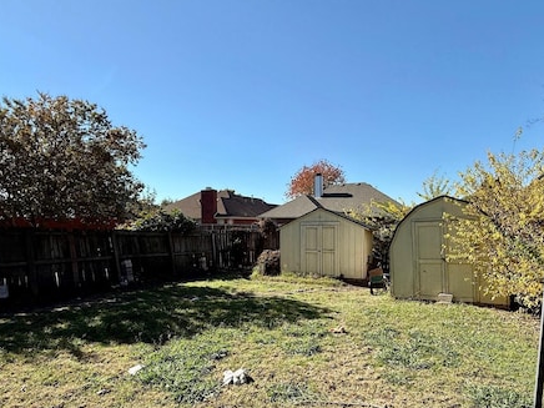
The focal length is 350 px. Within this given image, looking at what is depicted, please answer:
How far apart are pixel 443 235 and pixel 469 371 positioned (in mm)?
4792

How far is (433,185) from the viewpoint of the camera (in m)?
11.9

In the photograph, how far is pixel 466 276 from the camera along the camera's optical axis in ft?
25.4

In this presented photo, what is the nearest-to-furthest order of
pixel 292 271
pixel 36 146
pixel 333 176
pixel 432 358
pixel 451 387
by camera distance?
pixel 451 387 → pixel 432 358 → pixel 36 146 → pixel 292 271 → pixel 333 176

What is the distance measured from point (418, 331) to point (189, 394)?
382 cm

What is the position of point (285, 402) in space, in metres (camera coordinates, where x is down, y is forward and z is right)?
(1.88, 3.14, 0.13)

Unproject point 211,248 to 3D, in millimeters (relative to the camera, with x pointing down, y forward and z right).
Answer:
(1961, 14659, -2482)

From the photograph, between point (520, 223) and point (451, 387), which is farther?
point (520, 223)

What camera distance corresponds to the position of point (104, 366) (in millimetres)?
4181

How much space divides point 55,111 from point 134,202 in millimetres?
2936

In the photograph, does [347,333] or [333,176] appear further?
[333,176]

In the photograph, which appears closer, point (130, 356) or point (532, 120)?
point (130, 356)

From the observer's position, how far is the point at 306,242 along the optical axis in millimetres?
12532

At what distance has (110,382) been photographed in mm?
3696

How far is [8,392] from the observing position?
11.6ft

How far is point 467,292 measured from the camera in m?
7.71

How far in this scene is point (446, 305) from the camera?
753cm

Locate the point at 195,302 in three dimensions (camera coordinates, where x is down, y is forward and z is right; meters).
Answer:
(2.28, 7.88, -1.72)

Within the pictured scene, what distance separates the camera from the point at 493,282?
6902mm

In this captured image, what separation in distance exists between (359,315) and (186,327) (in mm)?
3291

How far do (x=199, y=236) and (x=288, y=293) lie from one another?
5.99m

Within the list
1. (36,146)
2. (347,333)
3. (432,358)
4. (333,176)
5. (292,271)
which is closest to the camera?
(432,358)

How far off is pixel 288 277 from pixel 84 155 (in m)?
7.31
